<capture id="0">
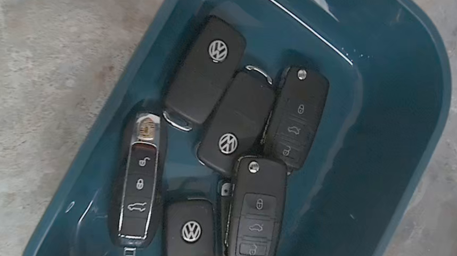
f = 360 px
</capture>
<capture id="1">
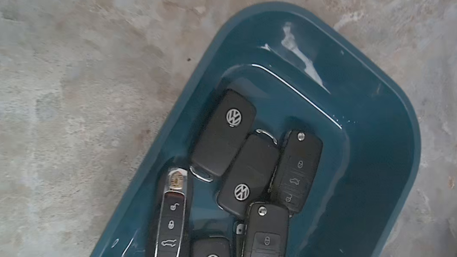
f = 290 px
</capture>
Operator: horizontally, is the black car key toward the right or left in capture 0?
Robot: Right
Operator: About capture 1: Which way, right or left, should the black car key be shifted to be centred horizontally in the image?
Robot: Left
